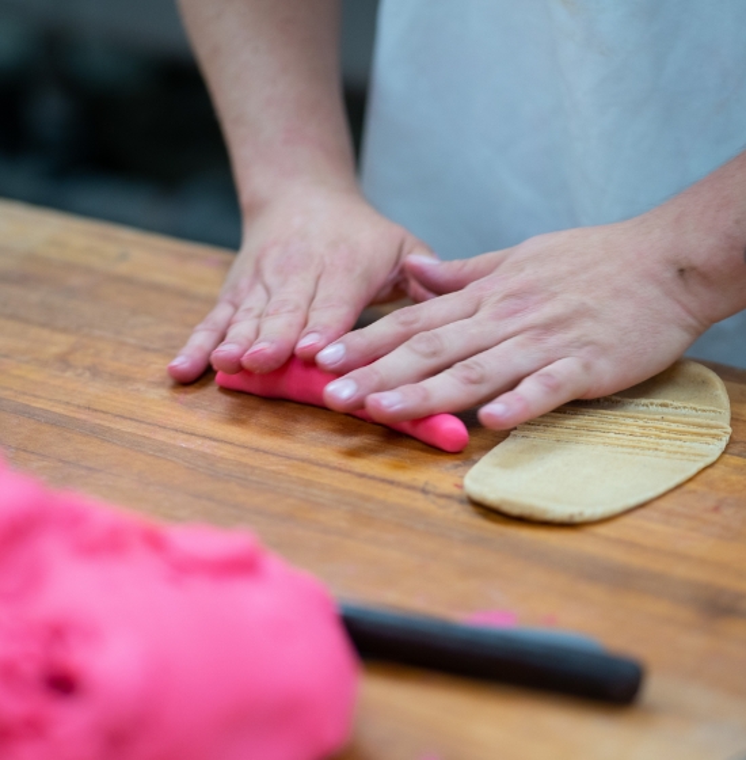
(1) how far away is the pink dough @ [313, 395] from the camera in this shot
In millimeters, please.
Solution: 586 mm
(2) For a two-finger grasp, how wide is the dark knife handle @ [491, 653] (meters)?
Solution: 0.016 m
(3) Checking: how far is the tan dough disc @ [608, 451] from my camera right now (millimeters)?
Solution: 550 mm
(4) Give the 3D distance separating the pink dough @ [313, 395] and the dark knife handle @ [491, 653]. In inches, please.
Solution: 7.1 in
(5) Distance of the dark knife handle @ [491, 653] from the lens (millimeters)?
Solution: 439 mm
